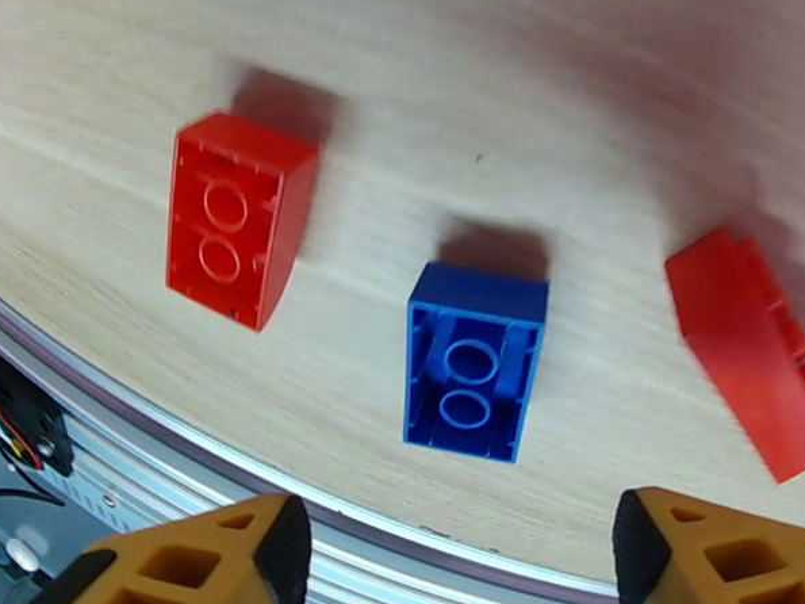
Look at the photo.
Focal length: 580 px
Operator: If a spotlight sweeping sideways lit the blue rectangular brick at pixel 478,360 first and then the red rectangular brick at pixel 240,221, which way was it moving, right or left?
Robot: left
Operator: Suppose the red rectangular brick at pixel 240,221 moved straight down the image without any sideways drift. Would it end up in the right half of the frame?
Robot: no
